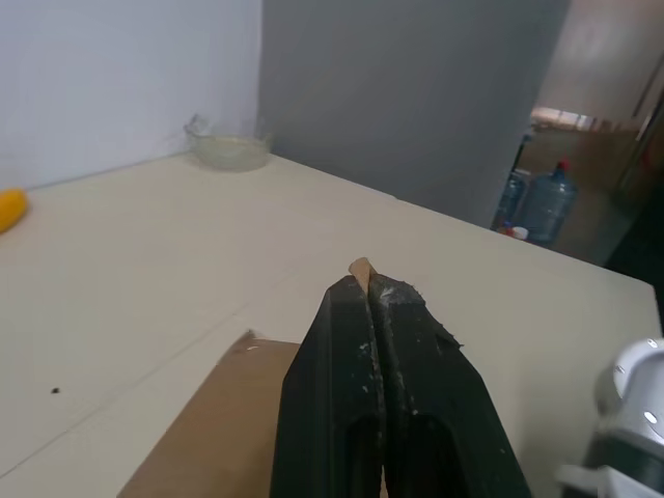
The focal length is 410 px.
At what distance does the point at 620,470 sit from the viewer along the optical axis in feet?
0.609

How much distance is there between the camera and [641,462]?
0.191 meters

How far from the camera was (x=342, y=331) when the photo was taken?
0.231 ft

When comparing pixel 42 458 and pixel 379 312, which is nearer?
pixel 379 312

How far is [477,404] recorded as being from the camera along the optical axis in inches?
2.37

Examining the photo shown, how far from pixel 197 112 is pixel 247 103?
14.3 cm

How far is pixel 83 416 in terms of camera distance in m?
0.292

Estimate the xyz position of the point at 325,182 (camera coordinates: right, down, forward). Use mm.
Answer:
(-13, -131, 785)

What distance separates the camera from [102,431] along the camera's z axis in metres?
0.284

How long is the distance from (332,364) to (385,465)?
1.7 centimetres

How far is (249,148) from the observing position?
0.771m

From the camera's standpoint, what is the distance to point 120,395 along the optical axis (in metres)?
0.312

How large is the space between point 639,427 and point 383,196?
60.1cm

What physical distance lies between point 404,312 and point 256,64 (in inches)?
37.03

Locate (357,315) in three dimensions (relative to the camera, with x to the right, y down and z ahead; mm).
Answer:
(5, 12, 75)

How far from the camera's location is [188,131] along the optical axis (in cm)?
77.3

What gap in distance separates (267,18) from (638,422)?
36.31 inches

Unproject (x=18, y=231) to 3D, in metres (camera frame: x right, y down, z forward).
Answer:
(-0.380, -0.023, 0.492)

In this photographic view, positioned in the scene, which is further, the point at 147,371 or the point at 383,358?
the point at 147,371

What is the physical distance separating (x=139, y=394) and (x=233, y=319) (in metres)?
0.113
